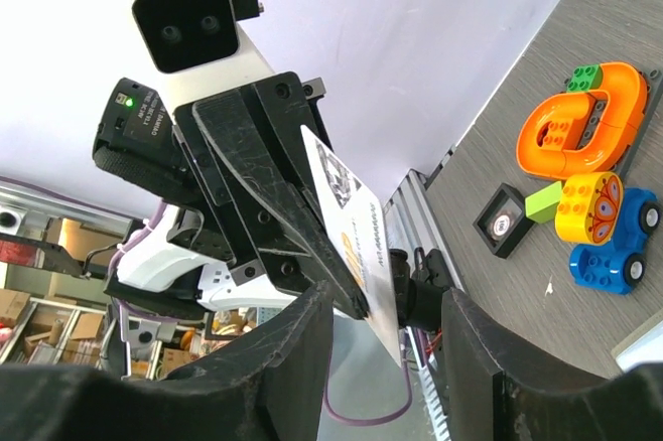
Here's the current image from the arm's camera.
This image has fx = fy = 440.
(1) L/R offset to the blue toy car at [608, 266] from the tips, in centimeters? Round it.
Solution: 19 right
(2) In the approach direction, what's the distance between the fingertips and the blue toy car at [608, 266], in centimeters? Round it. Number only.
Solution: 15
